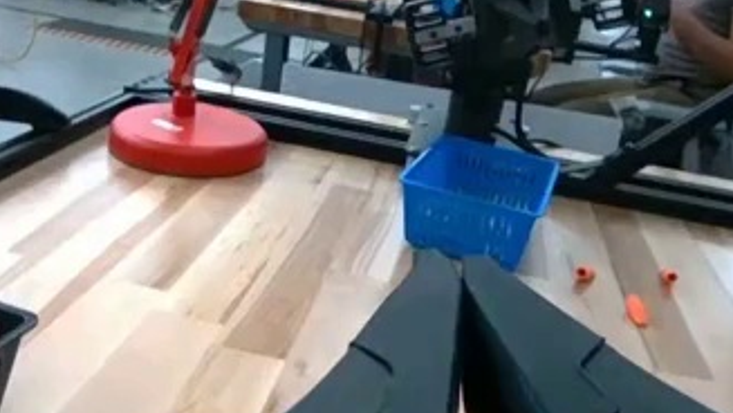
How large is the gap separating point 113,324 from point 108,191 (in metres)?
0.196

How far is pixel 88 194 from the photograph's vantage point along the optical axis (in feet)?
1.922

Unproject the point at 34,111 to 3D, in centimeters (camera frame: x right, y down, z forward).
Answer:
(-29.3, -8.5, 64.9)

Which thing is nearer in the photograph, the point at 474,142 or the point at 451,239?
the point at 451,239

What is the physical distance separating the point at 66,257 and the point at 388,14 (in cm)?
138.8

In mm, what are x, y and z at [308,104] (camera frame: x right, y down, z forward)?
(-71, -126, 892)

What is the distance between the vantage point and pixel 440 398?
6.4 cm

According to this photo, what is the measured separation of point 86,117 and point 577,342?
27.70 inches

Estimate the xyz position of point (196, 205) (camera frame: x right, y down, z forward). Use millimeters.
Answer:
(-138, -2, 597)

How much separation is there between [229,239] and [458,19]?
248 mm

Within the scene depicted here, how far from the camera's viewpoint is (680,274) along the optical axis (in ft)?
1.982

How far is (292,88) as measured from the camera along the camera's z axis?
1.733m

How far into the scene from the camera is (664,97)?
202.3 centimetres

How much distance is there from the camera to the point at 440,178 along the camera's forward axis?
669mm

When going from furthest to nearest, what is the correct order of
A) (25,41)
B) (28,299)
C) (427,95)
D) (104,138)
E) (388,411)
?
1. (25,41)
2. (427,95)
3. (104,138)
4. (28,299)
5. (388,411)

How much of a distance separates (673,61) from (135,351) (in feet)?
6.159

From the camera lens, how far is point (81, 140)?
2.272 feet

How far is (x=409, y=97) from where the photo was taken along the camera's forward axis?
168.7cm

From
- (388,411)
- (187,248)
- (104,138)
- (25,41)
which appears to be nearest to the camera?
(388,411)

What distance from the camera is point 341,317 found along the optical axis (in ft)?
1.547

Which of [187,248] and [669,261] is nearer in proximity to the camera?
[187,248]

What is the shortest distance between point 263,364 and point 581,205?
42.8cm
